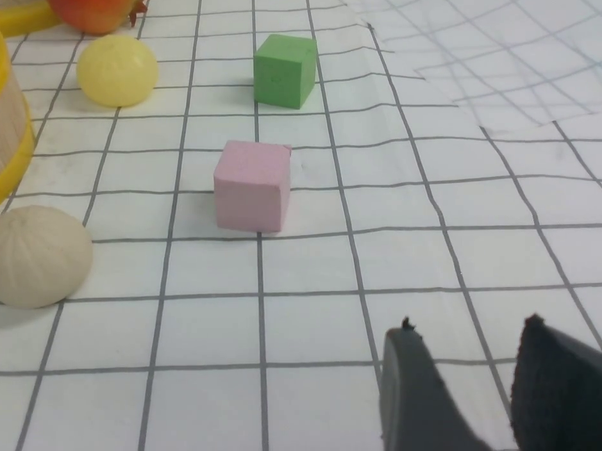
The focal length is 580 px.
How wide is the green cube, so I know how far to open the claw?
0.043 metres

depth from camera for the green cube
0.377 metres

